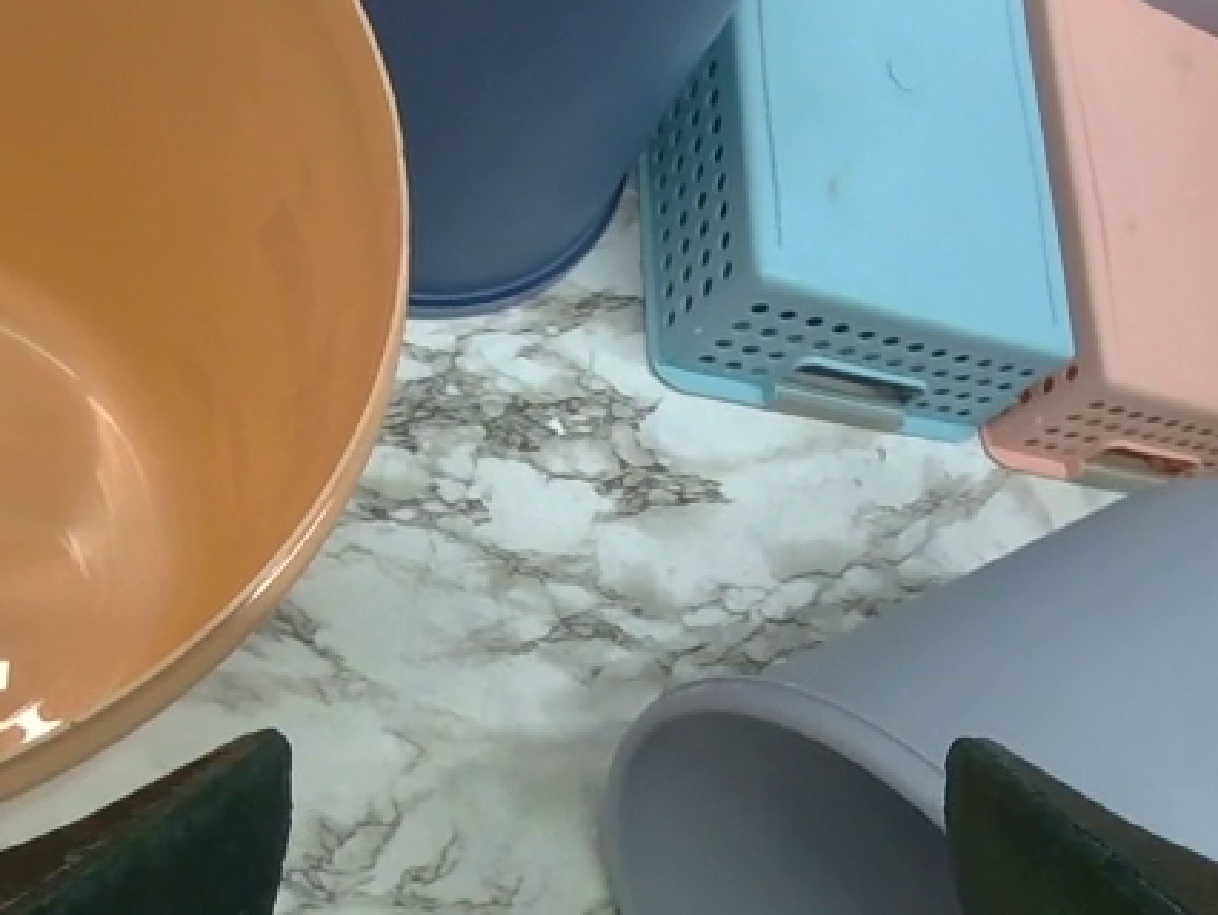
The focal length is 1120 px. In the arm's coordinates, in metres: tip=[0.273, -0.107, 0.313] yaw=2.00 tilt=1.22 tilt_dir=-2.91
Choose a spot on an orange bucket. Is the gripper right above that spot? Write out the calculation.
Orange bucket: pixel (75, 270)
Spot straight below the gripper: (258, 890)
Offset right in the image ≈ -0.088 m
Offset up in the image ≈ 0.194 m
Image right, in the arm's axes = (cos(yaw), sin(yaw)) = (cos(2.00), sin(2.00)) = (-0.416, 0.909)
Image up, in the arm's axes = (-sin(yaw), cos(yaw)) = (-0.909, -0.416)
Move = offset right × image right + offset up × image up = -0.088 × (-0.416, 0.909) + 0.194 × (-0.909, -0.416) = (-0.140, -0.161) m
Target = tip + move = (0.273, -0.107) + (-0.140, -0.161) = (0.133, -0.268) m
Length of the move = √((-0.140)² + (-0.161)²) = 0.213 m
Lined up (within 0.02 m)? 0.213 ≥ 0.02, so no
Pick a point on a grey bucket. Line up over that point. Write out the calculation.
Grey bucket: pixel (1213, 656)
Spot straight below the gripper: (258, 890)
Offset right in the image ≈ 0.224 m
Offset up in the image ≈ 0.059 m
Image right, in the arm's axes = (cos(yaw), sin(yaw)) = (cos(2.00), sin(2.00)) = (-0.416, 0.909)
Image up, in the arm's axes = (-sin(yaw), cos(yaw)) = (-0.909, -0.416)
Move = offset right × image right + offset up × image up = 0.224 × (-0.416, 0.909) + 0.059 × (-0.909, -0.416) = (-0.147, 0.179) m
Target = tip + move = (0.273, -0.107) + (-0.147, 0.179) = (0.126, 0.072) m
Length of the move = √((-0.147)² + 0.179²) = 0.232 m
Already lined up (within 0.02 m)? 0.232 ≥ 0.02, so no
